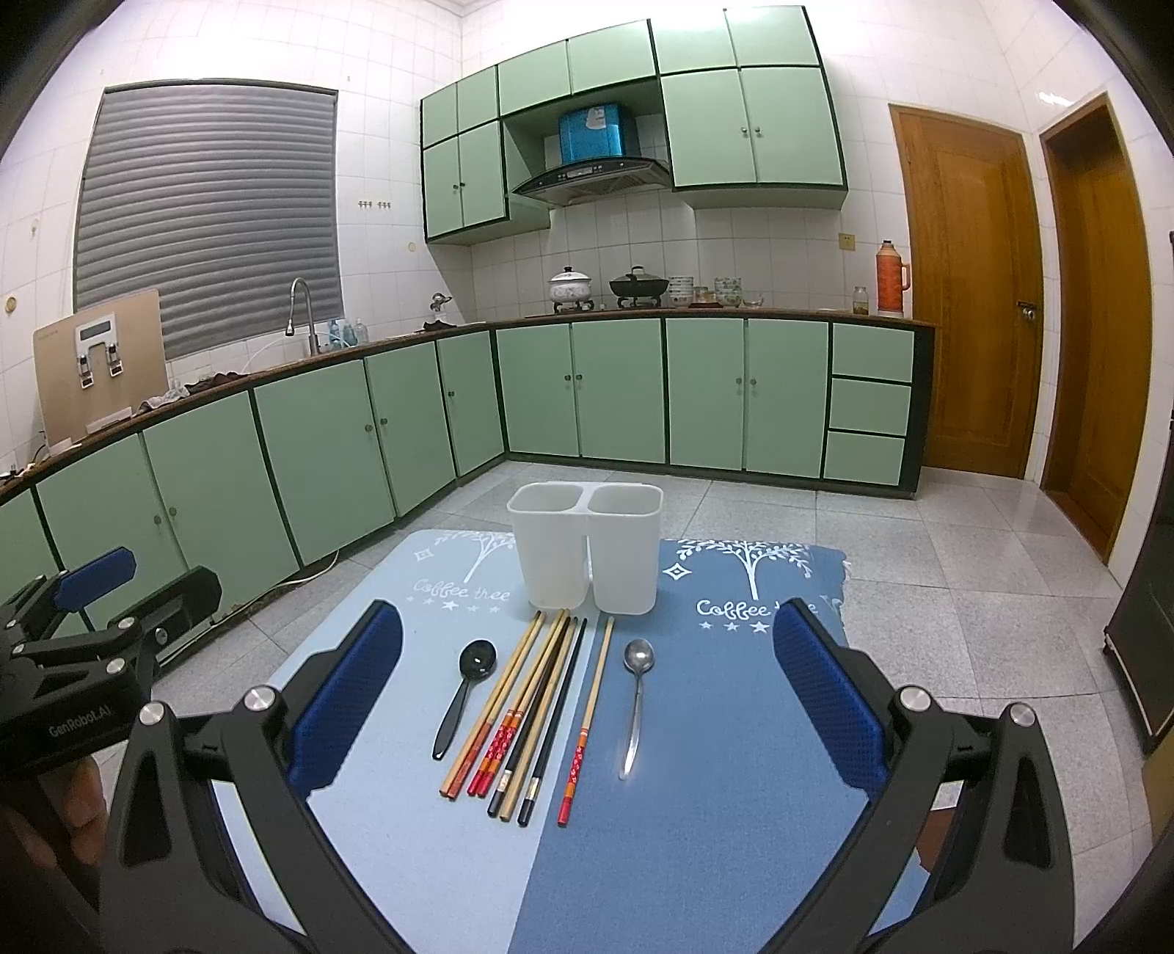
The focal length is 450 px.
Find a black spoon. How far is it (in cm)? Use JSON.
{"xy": [478, 657], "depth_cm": 39.4}
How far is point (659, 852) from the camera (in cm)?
21.5
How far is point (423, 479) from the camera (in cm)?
192.8
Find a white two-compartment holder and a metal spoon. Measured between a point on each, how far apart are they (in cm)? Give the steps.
White two-compartment holder: at (564, 521), depth ≈ 42.5 cm
Metal spoon: at (637, 654), depth ≈ 39.4 cm
Difference in the image plane ≈ 14.0 cm
Depth difference = 42.5 − 39.4 = 3.1 cm
Total distance = √(difference in the image plane² + depth difference²) = √(14.0² + 3.1²) = 14.3 cm
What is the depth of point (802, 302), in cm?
202.1
